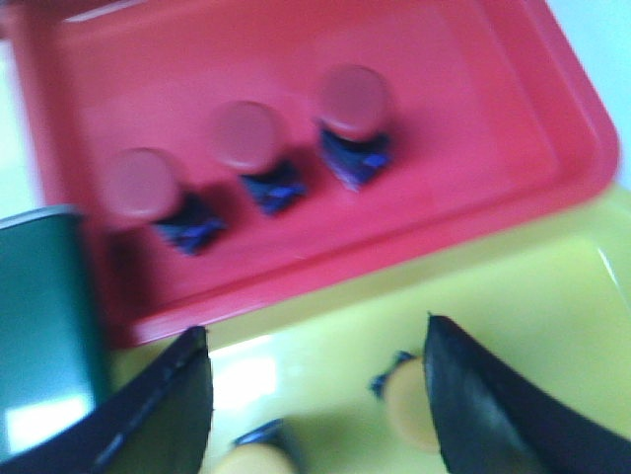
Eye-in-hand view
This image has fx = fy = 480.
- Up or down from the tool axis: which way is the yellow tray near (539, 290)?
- down
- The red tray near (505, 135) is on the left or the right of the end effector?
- right
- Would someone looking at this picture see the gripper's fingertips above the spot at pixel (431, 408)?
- yes
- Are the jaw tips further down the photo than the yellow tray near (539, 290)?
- yes
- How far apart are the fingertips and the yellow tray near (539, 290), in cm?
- ~22.0cm
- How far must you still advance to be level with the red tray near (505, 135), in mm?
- ~220mm
